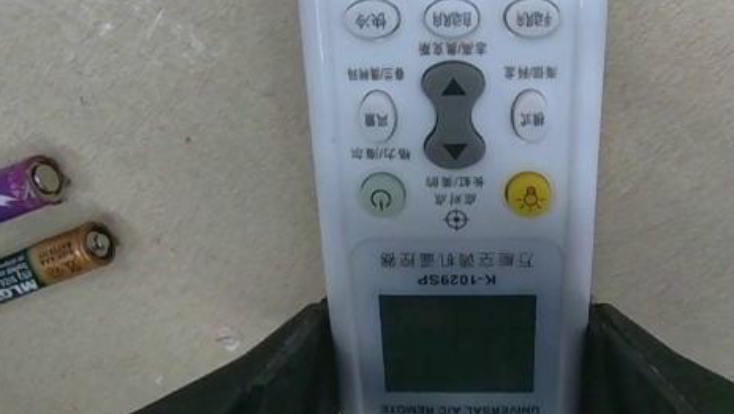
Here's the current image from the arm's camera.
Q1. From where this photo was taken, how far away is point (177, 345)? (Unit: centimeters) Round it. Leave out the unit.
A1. 17

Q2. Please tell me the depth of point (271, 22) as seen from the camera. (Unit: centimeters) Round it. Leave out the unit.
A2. 13

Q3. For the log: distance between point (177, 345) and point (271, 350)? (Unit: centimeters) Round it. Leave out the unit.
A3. 6

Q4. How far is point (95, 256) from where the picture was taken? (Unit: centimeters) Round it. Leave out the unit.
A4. 15

